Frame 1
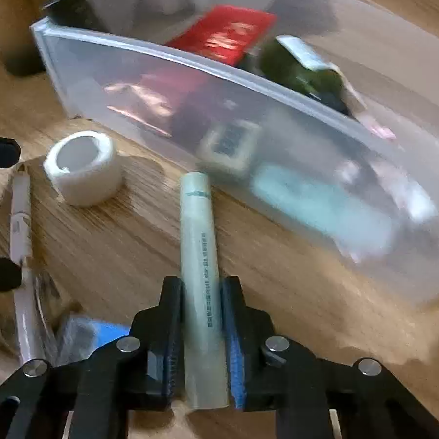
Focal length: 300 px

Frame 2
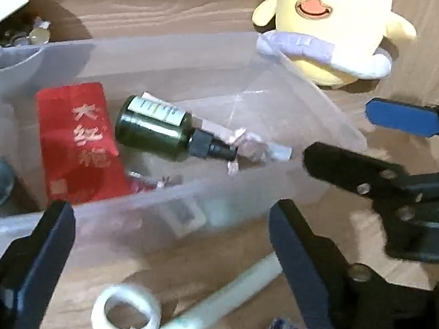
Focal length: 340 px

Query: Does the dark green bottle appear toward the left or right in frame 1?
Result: right
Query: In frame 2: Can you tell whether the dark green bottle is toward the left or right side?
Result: left
